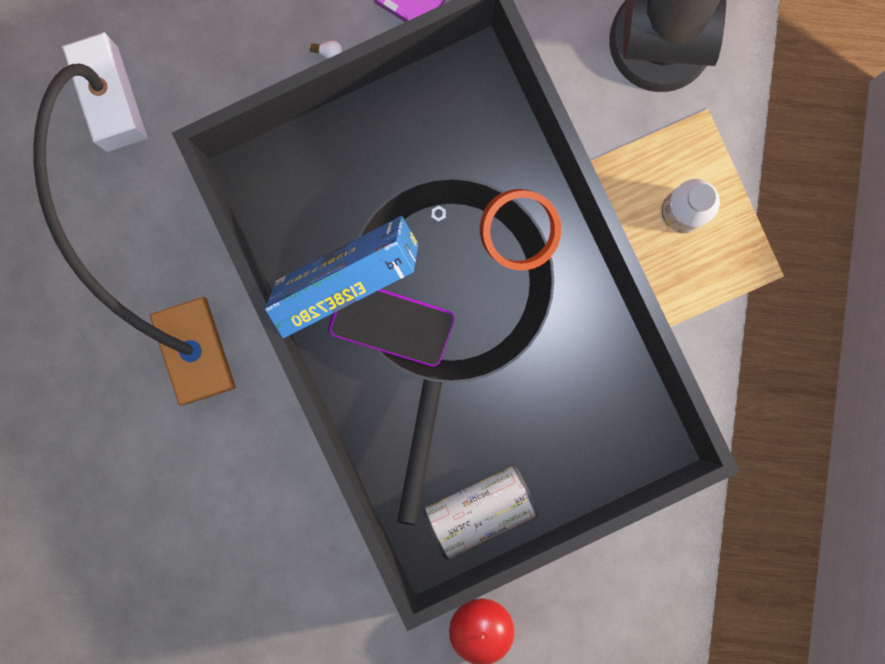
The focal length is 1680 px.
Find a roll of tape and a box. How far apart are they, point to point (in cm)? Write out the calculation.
Roll of tape: pixel (549, 245), depth ~ 193.7 cm
Box: pixel (342, 277), depth ~ 179.8 cm
Gap across the image ~ 23.4 cm
Depth gap = 193.7 - 179.8 = 13.9 cm
Total distance = sqrt(gap across the image**2 + depth gap**2) = sqrt(23.4**2 + 13.9**2) = 27.2 cm
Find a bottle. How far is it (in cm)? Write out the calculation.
Pixel: (690, 206)
Edge pixels: (677, 187), (701, 225)
Span in the image = sqrt((701 - 677)**2 + (225 - 187)**2) = 45 px
Actual span ~ 5.0 cm
Depth = focal length * actual span / span in the image = 1680 * 5.0 / 45 = 186.7 cm
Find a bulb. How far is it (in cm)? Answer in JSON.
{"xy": [327, 48], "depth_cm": 198.6}
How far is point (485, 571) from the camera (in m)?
1.891
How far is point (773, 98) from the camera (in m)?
2.798
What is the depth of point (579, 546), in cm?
182.0
